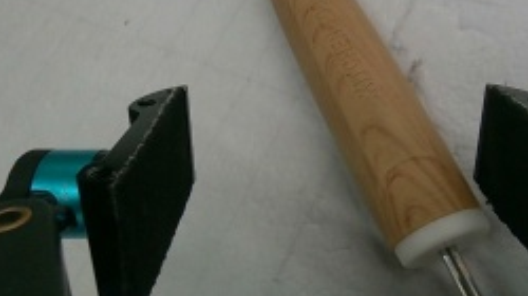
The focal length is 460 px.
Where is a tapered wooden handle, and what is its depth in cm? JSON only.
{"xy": [357, 85], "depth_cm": 11.6}
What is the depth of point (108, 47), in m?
0.184
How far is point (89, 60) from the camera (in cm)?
18.5
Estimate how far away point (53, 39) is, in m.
0.201
